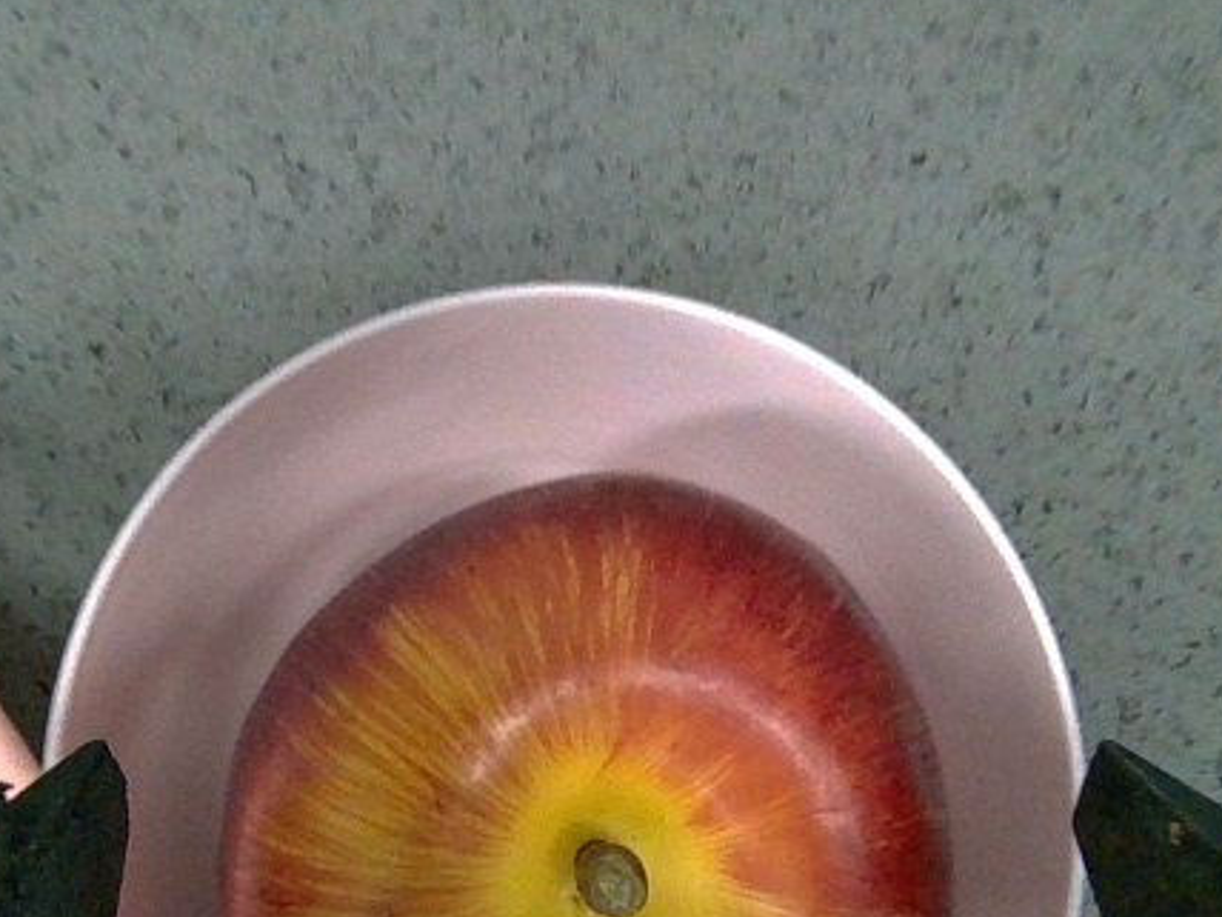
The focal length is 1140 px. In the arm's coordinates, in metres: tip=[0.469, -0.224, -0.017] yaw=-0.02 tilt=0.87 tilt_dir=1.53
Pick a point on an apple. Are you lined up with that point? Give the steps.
Apple: at (583, 852)
Going straight down, the gripper lands at: (598, 784)
Gap right in the image ≈ -0.001 m
Gap up in the image ≈ -0.006 m
Image right, in the arm's axes = (cos(yaw), sin(yaw)) = (cos(-0.02), sin(-0.02)) = (1.000, -0.020)
Image up, in the arm's axes = (-sin(yaw), cos(yaw)) = (0.020, 1.000)
Move = gap right × image right + gap up × image up = -0.001 × (1.000, -0.020) + (-0.006) × (0.020, 1.000) = (-0.001, -0.006) m
Goal = tip + move = (0.469, -0.224) + (-0.001, -0.006) = (0.468, -0.230) m
Length of the move = √((-0.001)² + (-0.006)²) = 0.006 m
Lined up (within 0.02 m)? 0.006 < 0.02, so yes
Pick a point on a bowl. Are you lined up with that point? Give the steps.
Bowl: at (458, 401)
Going straight down, the gripper lands at: (598, 784)
Gap right in the image ≈ -0.013 m
Gap up in the image ≈ 0.056 m
Image right, in the arm's axes = (cos(yaw), sin(yaw)) = (cos(-0.02), sin(-0.02)) = (1.000, -0.020)
Image up, in the arm's axes = (-sin(yaw), cos(yaw)) = (0.020, 1.000)
Move = gap right × image right + gap up × image up = -0.013 × (1.000, -0.020) + 0.056 × (0.020, 1.000) = (-0.012, 0.056) m
Goal = tip + move = (0.469, -0.224) + (-0.012, 0.056) = (0.457, -0.168) m
Length of the move = √((-0.012)² + 0.056²) = 0.057 m
Lined up (within 0.02 m)? 0.057 ≥ 0.02, so no
